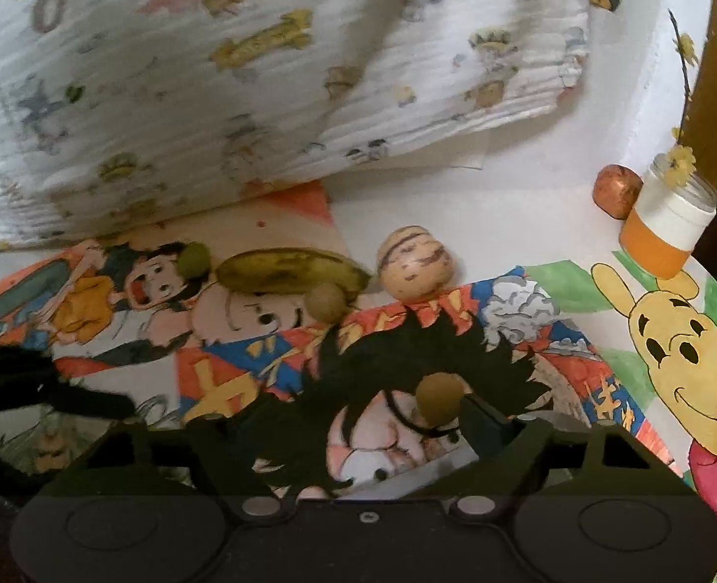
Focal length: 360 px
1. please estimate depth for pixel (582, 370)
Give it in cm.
around 20.3cm
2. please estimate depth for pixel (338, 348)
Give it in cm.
around 22.6cm
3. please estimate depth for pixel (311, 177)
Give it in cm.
around 29.9cm
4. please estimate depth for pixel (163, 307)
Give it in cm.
around 25.0cm
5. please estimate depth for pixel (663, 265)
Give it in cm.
around 26.6cm
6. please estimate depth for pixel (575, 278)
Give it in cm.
around 27.6cm
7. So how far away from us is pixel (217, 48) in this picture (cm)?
around 19.5cm
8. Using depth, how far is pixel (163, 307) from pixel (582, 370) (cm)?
around 30.0cm
